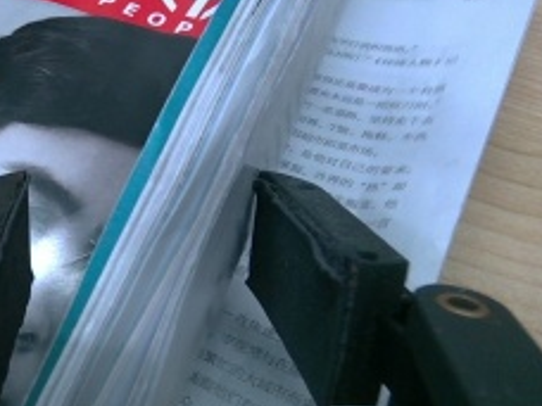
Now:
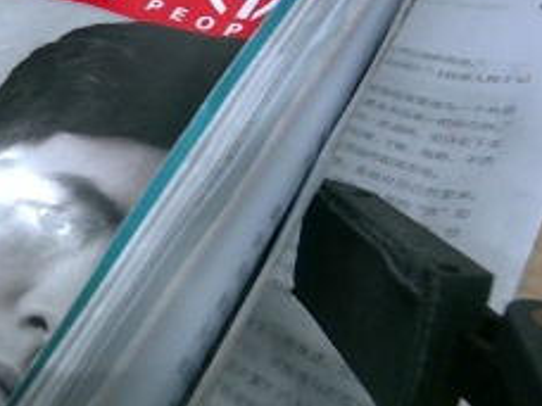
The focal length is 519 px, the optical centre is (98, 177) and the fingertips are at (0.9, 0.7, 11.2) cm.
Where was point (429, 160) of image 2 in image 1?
[369, 140]
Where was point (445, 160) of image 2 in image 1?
[384, 139]
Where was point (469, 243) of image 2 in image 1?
[406, 212]
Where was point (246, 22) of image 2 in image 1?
[195, 21]
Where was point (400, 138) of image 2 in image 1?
[342, 122]
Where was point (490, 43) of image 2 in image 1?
[422, 31]
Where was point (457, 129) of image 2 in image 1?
[394, 110]
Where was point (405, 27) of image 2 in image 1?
[342, 22]
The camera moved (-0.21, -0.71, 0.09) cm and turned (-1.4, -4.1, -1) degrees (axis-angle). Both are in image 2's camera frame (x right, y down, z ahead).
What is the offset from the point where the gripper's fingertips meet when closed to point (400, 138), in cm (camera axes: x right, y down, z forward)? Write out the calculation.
Same point in image 1: (342, 122)
Lens distortion: small
With the camera's turn undone = (342, 122) rotated by (1.4, 4.1, 1) degrees = (391, 112)
Shift in y = 112 - 138 = -26 px
Pixels from centre = 112 - 177 = -65 px
Depth = (focal length × move down - pixels from centre × move ahead) / shift = (519 × (-0.71) - (-65) × 0.09) / (-26) = (-368.49 - (-5.85)) / (-26) = -362.64 / (-26) = 13.9 cm
Right of the camera = (x - centre x) × depth / focal length = (400 - 98) × 13.9 / 519 = 8.1 cm
Down from the camera = (y - centre y) × depth / focal length = (138 - 177) × 13.9 / 519 = -1.0 cm
Offset = (right, down, depth) - fingertips = (8.1, -1.0, 13.9) - (0.9, 0.7, 11.2) = (7.2, -1.7, 2.7) cm
Between the fingers? no
